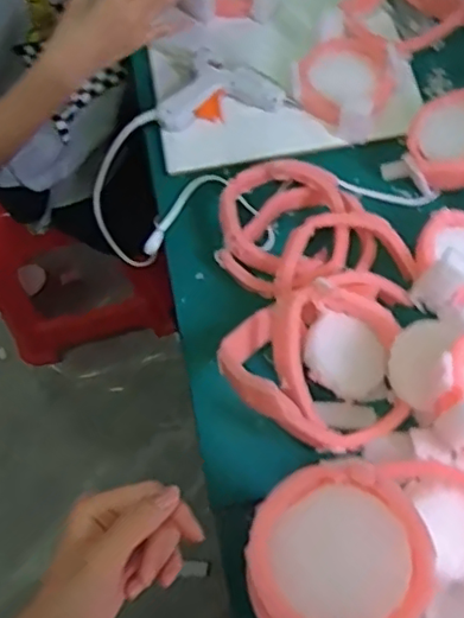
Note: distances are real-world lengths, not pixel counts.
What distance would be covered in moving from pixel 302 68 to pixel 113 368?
3.002 feet

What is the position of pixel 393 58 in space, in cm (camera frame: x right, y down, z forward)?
(18.1, -28.0, 76.1)

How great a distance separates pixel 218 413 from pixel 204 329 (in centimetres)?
9.4

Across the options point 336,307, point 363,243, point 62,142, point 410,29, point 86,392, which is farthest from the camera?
point 86,392

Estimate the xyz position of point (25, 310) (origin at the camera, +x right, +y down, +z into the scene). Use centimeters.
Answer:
(-42.3, 0.3, 141.1)

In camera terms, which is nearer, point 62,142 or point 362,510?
point 362,510

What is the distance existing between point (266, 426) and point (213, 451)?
0.187 ft

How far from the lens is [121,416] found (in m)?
1.490

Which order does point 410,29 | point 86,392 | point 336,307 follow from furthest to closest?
1. point 86,392
2. point 410,29
3. point 336,307

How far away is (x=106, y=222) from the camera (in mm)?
846

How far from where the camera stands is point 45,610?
13.50 inches

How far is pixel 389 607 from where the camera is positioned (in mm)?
368

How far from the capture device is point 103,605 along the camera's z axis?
1.150 ft

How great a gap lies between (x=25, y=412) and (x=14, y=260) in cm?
37.2

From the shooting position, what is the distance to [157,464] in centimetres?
146.7

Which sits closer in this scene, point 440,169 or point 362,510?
point 362,510

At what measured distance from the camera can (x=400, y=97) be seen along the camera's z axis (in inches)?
30.07

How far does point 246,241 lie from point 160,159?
0.556 feet

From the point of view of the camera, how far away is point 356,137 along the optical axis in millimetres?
756

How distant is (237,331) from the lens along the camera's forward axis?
642mm

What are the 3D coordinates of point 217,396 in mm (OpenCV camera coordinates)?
(-13, 85, 659)

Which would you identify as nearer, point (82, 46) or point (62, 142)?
point (82, 46)

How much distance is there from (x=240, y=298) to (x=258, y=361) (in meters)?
0.082
